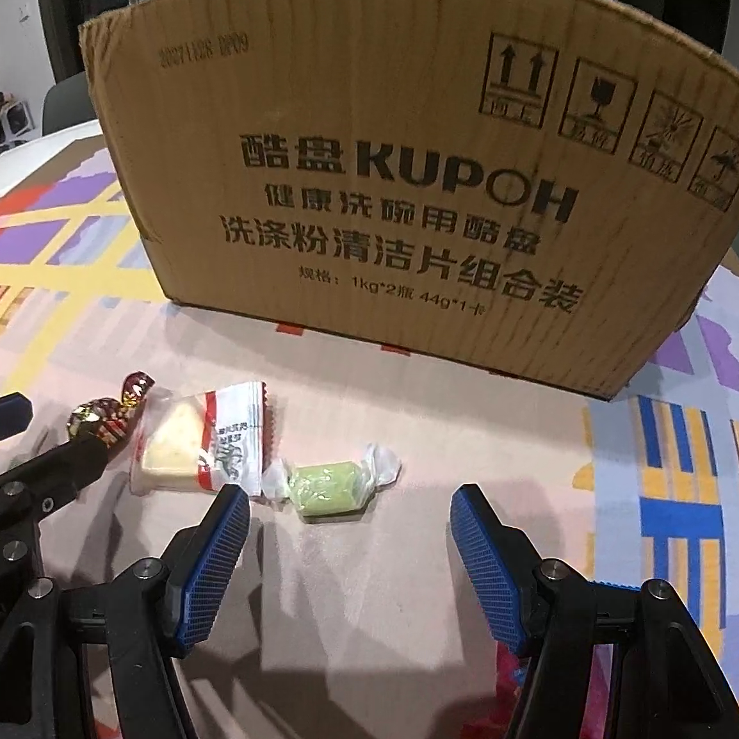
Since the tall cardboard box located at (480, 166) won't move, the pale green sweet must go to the right in the image to meet it.
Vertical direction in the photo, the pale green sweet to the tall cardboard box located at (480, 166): up.
